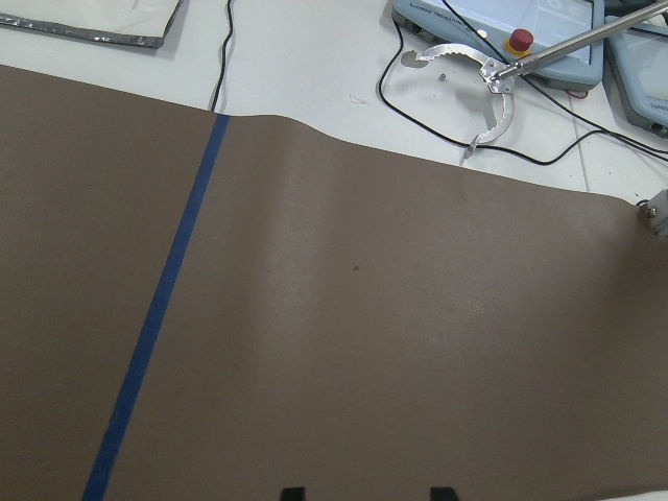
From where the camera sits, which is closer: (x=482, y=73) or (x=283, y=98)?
(x=283, y=98)

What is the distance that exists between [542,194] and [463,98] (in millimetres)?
258

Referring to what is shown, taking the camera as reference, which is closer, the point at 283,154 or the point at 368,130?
the point at 283,154

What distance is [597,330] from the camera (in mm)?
352

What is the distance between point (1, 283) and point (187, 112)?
0.180 meters

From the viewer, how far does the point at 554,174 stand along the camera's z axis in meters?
0.582

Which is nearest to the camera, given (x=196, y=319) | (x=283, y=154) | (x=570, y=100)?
(x=196, y=319)

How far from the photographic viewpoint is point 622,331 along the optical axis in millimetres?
355

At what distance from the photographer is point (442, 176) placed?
399mm

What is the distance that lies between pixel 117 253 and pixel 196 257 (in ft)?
0.162

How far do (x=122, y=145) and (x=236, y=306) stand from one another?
0.502ft

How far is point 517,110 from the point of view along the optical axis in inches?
24.94

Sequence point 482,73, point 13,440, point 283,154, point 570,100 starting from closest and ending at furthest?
point 13,440 → point 283,154 → point 482,73 → point 570,100

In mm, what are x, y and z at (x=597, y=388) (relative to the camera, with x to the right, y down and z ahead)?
(178, 91, 327)

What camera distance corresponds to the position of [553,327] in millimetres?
346

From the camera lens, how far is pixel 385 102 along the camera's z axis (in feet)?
1.930

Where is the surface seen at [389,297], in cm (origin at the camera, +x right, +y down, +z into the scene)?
(3.8, 3.1, 33.3)

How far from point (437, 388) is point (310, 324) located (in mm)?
90

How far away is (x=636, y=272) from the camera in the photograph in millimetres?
386

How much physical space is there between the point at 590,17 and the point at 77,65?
70.4cm

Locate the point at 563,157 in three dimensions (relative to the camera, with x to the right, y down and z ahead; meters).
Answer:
(0.283, -0.120, 0.602)

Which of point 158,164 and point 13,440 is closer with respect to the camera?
point 13,440

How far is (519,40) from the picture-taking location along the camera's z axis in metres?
0.630
